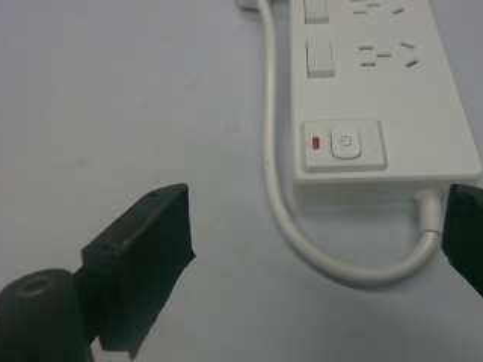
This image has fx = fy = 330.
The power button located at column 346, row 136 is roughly 0.5 inches across.
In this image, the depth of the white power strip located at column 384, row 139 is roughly 6.0 inches.
